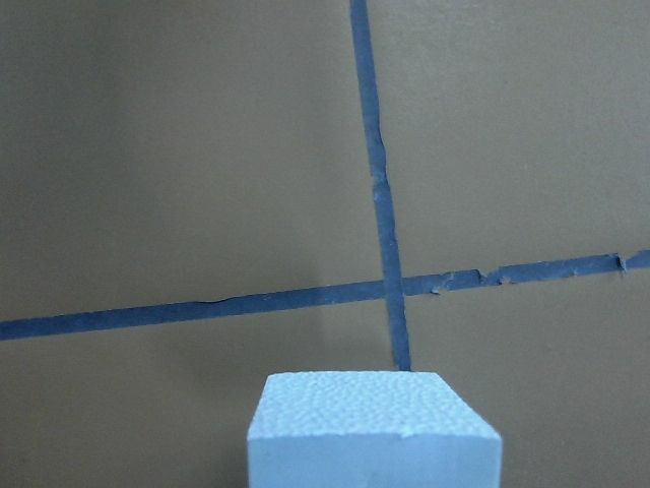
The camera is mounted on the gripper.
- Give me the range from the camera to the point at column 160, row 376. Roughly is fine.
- ~0.25 metres.
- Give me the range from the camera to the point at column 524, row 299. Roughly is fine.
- ~0.26 metres.
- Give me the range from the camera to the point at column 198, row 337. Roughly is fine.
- ~0.25 metres.
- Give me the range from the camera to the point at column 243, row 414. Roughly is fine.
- ~0.25 metres.
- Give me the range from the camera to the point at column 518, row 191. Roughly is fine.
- ~0.26 metres.
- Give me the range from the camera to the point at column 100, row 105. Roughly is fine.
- ~0.26 metres.
